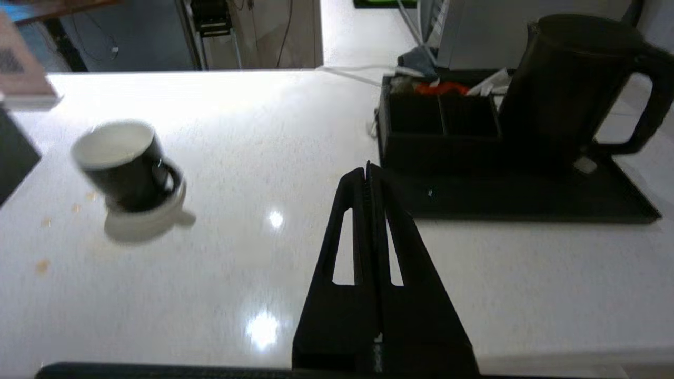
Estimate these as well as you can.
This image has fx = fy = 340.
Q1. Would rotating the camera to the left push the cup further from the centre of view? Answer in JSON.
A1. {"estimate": "no"}

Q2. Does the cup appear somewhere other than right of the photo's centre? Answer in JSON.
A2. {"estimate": "yes"}

